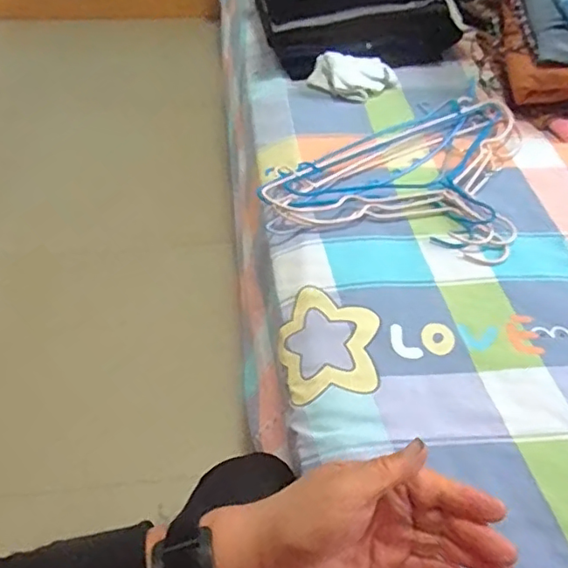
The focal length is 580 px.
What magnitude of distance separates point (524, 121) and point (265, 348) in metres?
0.57

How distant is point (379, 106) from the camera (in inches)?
39.02

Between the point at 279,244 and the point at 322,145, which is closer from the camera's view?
the point at 279,244

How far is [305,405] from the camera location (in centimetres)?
64.0

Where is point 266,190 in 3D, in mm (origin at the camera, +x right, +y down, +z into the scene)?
(-25, -132, 819)

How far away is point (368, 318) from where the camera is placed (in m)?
0.69

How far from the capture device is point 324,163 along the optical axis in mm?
850

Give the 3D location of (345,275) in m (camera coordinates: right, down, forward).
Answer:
(0.079, -0.011, 0.746)

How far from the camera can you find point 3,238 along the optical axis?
1.43 m

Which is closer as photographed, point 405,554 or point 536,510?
point 405,554

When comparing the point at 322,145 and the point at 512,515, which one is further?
the point at 322,145

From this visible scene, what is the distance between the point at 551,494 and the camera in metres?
0.57

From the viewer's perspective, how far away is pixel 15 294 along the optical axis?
1.41 metres

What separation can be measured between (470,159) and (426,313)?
0.999 ft

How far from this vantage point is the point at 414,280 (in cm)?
74.3

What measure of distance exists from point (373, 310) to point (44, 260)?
3.319 ft

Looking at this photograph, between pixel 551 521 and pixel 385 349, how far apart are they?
235mm

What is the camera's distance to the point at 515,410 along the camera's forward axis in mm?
626

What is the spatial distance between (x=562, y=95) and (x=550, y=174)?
5.61 inches

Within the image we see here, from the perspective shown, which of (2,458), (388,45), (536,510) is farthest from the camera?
(2,458)

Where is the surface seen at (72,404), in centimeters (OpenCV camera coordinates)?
(-52.5, 29.8, 144.0)

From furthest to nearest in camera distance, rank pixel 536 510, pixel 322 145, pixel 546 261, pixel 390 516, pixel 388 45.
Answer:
pixel 388 45, pixel 322 145, pixel 546 261, pixel 536 510, pixel 390 516

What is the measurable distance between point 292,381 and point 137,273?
925mm
